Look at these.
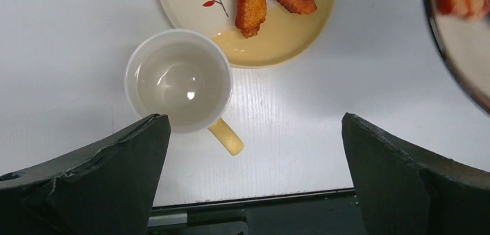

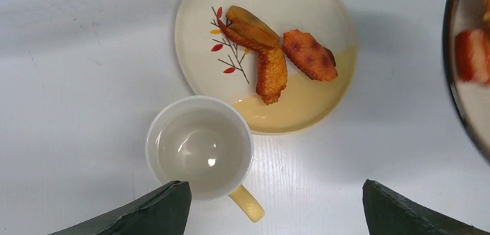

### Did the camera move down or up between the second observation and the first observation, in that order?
Down.

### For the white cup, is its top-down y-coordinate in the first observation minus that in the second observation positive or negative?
Negative.

